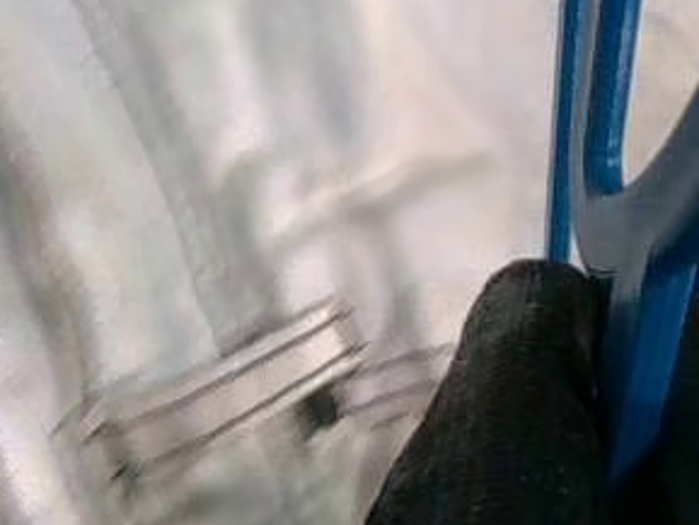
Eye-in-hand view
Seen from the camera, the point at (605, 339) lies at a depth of 7.0 cm.
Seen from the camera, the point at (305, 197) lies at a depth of 20.9 cm.
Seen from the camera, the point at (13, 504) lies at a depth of 15.9 cm.
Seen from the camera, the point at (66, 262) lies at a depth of 16.7 cm.
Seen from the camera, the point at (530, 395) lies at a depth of 6.7 cm.
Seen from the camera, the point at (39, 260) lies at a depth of 16.5 cm.
